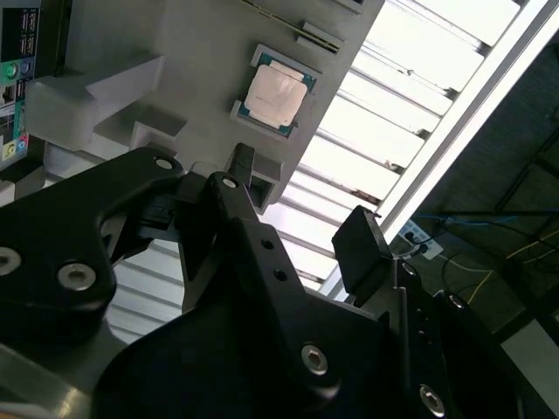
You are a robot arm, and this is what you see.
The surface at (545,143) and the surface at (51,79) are 141 cm apart.
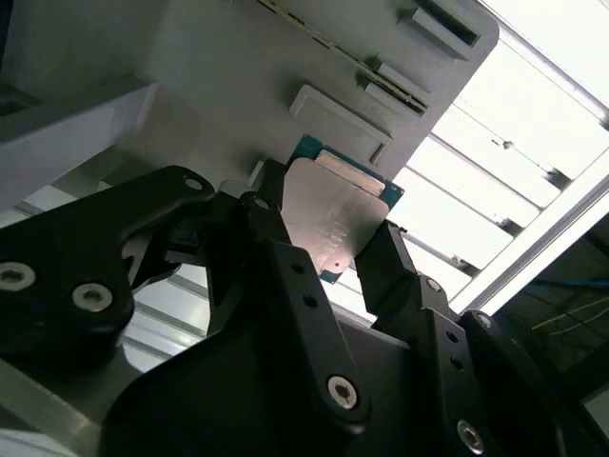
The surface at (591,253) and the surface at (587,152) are 117 cm apart.
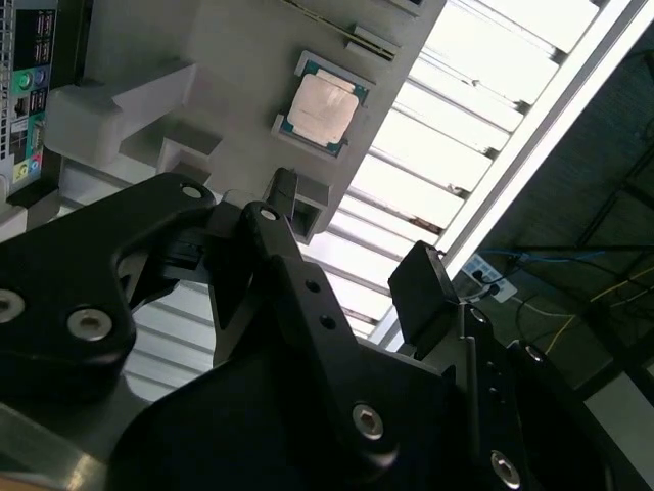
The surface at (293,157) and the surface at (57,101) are 18 cm apart.
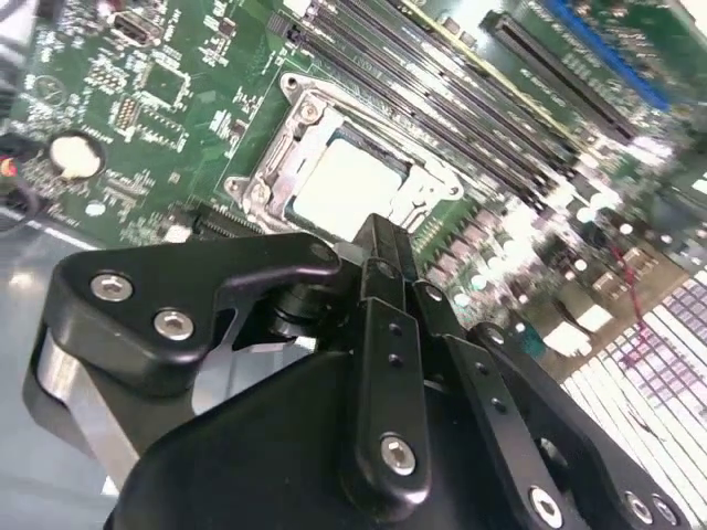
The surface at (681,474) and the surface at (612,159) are 15 cm apart.
